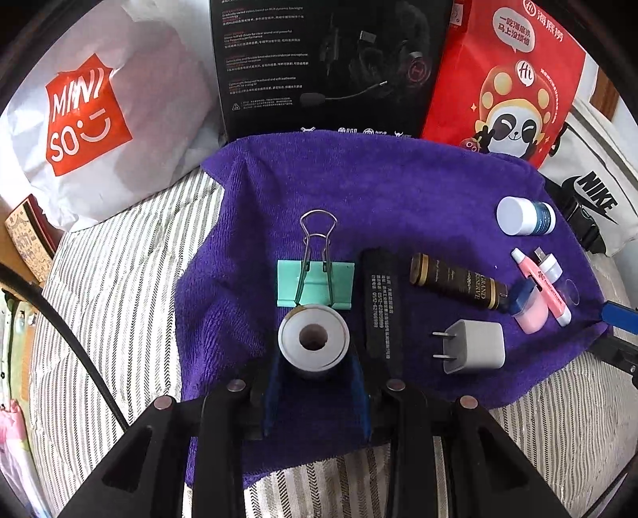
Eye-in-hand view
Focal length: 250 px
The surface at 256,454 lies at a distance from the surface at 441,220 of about 202 mm.
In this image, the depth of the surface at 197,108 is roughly 162 mm.
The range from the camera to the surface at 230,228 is 125 mm.
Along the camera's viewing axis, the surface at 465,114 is 175 mm out.
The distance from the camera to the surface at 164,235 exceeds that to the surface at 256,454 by 80 mm.
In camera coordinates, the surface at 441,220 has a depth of 175 mm.
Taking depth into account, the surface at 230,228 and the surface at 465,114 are 253 mm apart.
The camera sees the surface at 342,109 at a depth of 191 mm.
